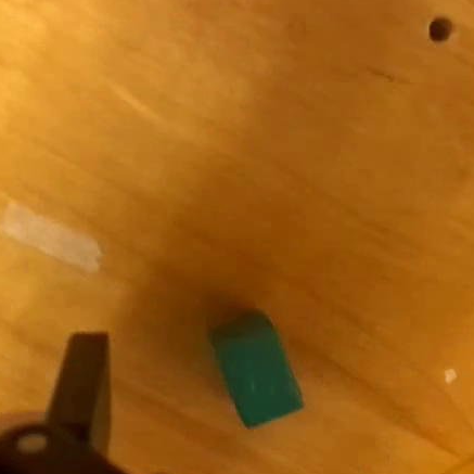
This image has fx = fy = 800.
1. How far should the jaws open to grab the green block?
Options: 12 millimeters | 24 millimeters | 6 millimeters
24 millimeters
